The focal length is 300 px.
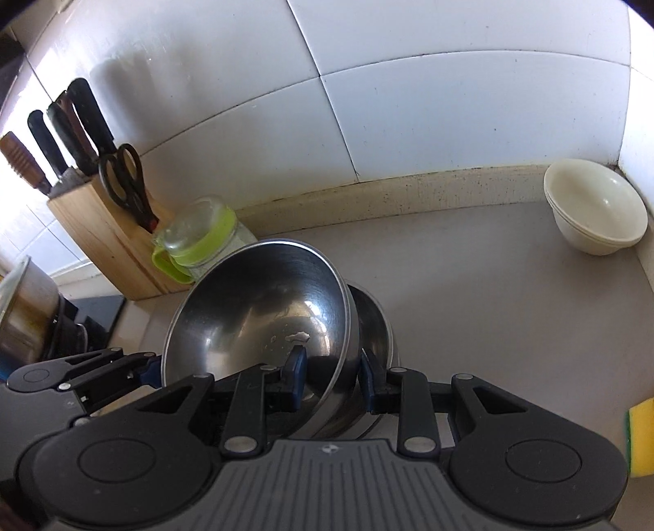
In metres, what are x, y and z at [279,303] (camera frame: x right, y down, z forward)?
(-0.029, 0.012, 0.178)

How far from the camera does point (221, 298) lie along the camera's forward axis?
17.4cm

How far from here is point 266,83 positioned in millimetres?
232

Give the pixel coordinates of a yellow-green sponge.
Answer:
[642,437]

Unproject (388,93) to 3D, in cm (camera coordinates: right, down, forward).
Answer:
(5.1, -16.7, 22.8)

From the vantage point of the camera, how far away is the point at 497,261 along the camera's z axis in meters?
0.248

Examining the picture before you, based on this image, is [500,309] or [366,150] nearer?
[500,309]

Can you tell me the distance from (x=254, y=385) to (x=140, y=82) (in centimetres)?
33.0

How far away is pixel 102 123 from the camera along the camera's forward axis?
231mm

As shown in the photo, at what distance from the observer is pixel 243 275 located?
0.566ft

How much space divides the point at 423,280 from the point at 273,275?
148 mm

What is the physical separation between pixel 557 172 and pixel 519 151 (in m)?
0.045

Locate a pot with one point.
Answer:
[24, 310]

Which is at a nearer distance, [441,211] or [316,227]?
[441,211]

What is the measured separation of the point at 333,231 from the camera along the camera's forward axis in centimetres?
34.1

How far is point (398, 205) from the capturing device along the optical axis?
12.36 inches

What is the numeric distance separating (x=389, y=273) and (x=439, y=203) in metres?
0.099

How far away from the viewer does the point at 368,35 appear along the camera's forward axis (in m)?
0.185
